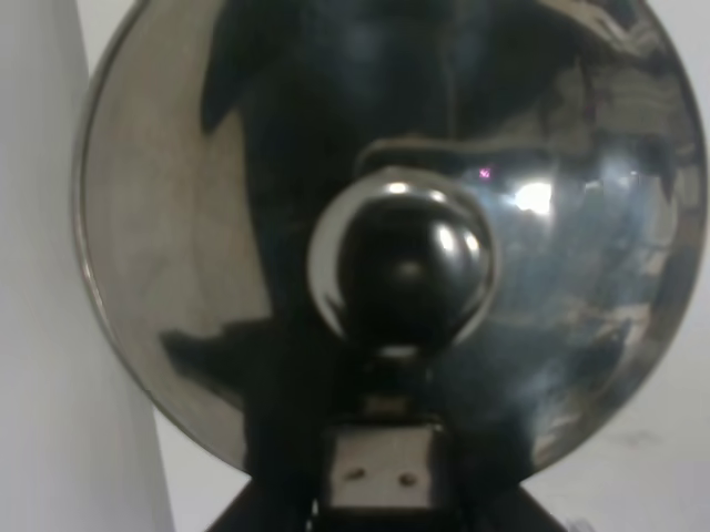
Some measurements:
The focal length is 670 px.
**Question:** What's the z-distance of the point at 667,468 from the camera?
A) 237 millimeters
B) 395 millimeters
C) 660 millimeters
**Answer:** A

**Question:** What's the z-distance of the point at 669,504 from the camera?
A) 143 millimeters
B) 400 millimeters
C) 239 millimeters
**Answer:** C

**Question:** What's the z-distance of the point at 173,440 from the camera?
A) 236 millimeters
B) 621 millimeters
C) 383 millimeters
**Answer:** C

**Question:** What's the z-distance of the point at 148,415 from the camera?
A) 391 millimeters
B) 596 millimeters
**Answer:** A

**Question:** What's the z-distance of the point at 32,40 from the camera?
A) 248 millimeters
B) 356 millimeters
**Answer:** B

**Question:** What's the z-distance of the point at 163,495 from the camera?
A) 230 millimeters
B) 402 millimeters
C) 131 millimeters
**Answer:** B

